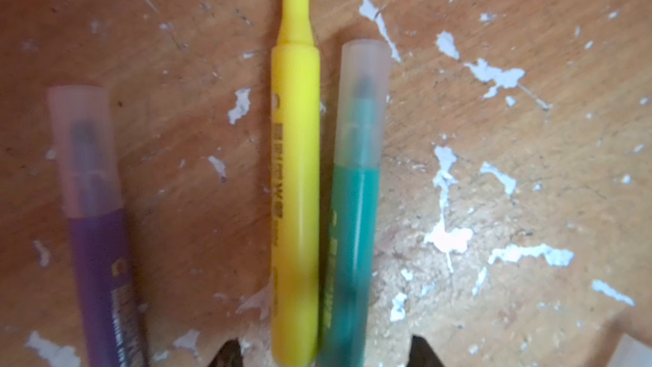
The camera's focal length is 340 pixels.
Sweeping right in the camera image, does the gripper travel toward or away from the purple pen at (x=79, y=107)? away from
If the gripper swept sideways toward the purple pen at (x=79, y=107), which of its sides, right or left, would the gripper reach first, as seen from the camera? right
